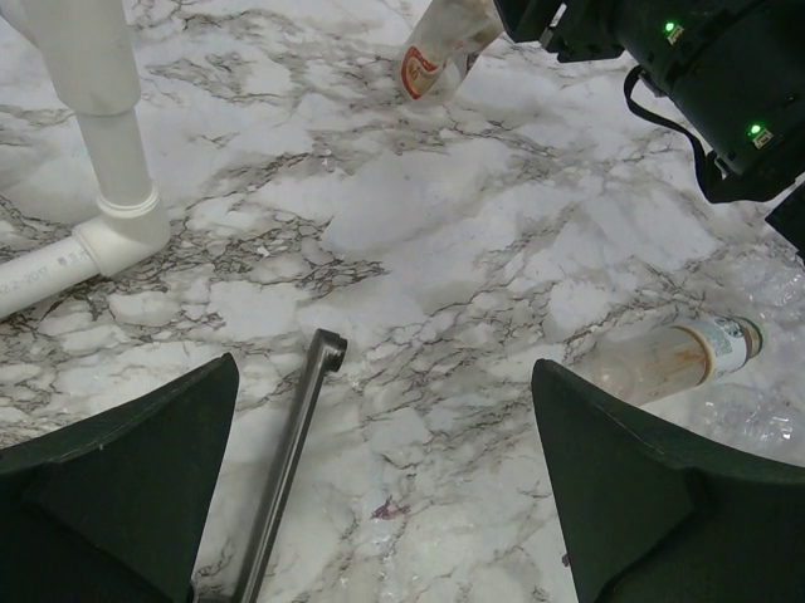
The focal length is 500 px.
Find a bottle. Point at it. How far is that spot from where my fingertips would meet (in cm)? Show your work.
Where the fingertips would meet: at (384, 370), depth ≈ 14.9 cm
Bottle: at (644, 369), depth ≈ 37.3 cm
Forward = object depth - fingertip depth = 37.3 - 14.9 = 22.4 cm
Right of the fingertips ≈ 18.8 cm
Down from the fingertips ≈ 2.9 cm
Straight-line distance = sqrt(forward^2 + right^2 + down^2) = sqrt(22.4^2 + 18.8^2 + 2.9^2) = 29.4 cm
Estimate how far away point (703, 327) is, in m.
0.413
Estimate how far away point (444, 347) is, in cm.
37.6
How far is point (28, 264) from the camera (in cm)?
26.3
